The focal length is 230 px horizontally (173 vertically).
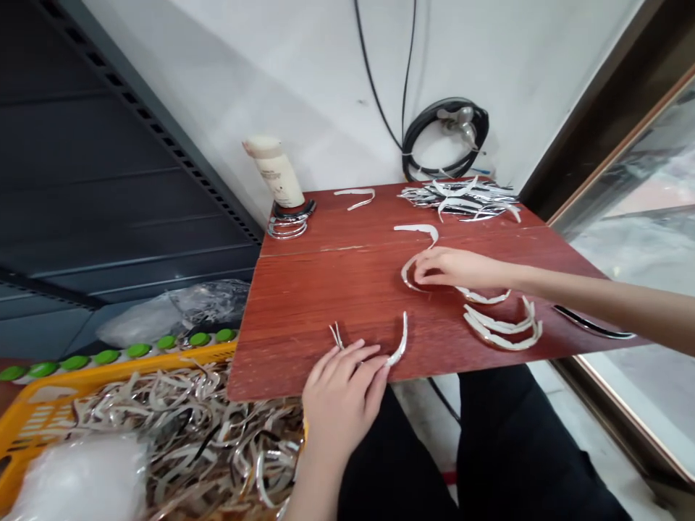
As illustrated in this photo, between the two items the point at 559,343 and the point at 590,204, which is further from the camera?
the point at 590,204

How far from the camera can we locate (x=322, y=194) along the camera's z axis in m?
0.59

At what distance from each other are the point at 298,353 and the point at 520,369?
0.40 m

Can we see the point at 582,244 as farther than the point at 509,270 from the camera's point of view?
Yes

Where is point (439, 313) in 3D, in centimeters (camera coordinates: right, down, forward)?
(13.6, 10.4, 32.3)

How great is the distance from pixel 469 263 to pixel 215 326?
81.4 cm

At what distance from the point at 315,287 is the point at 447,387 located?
0.67 meters

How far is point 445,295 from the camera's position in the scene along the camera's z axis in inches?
13.46

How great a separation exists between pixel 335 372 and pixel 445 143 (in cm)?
66.1

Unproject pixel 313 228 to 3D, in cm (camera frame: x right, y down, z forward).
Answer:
(-7.1, -9.3, 50.5)

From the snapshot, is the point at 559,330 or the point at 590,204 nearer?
the point at 559,330

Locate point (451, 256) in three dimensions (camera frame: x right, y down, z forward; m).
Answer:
(0.138, -0.008, 0.290)

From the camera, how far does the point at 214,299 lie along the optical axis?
82.1 centimetres

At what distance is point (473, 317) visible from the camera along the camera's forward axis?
299 millimetres

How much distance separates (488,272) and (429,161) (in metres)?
0.48

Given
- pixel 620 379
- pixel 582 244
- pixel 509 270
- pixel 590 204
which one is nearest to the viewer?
pixel 509 270

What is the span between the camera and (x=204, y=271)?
0.86 m

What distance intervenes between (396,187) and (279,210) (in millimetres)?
306

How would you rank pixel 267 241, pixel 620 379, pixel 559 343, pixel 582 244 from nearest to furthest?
pixel 559 343
pixel 267 241
pixel 620 379
pixel 582 244

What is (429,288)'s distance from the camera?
13.92 inches

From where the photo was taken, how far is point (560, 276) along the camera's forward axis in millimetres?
217

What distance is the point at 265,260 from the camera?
0.45 meters

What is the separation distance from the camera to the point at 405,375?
0.894 feet
